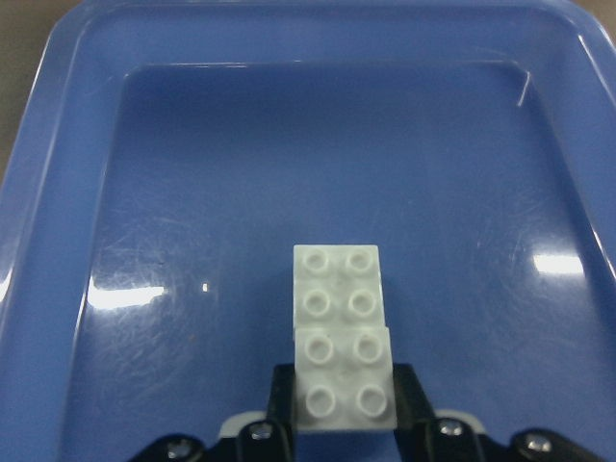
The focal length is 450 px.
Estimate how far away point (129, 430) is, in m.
0.154
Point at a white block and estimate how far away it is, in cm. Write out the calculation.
Position in the image: (342, 319)
Edges: (342, 245), (346, 430)
Size in the image = sqrt((346 - 342)^2 + (430 - 245)^2) = 185 px
Actual size ≈ 6.3 cm
Distance = focal length * actual size / size in the image = 450 * 6.3 / 185 = 15.3 cm
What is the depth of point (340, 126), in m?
0.223
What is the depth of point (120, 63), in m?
0.229
